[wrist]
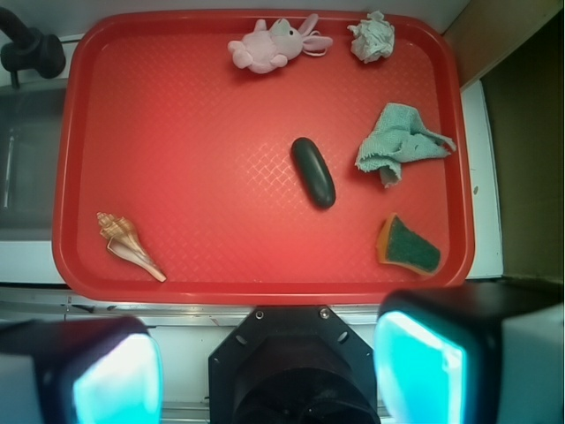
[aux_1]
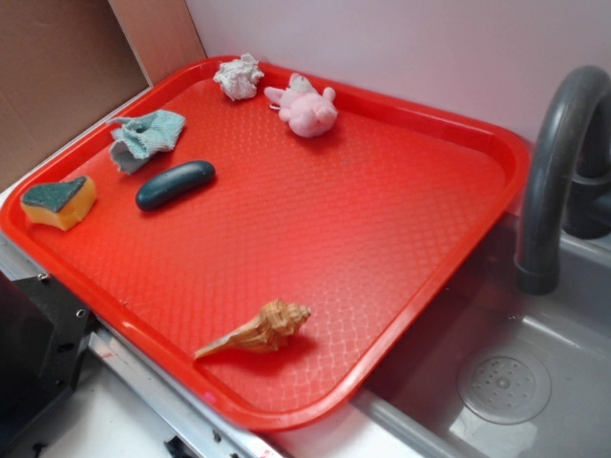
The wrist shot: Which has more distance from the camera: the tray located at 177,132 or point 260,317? tray located at 177,132
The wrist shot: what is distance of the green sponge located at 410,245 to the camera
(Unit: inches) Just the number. 10.6
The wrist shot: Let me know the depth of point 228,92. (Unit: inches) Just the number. 12.1
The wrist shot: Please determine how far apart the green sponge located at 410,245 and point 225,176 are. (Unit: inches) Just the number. 7.6
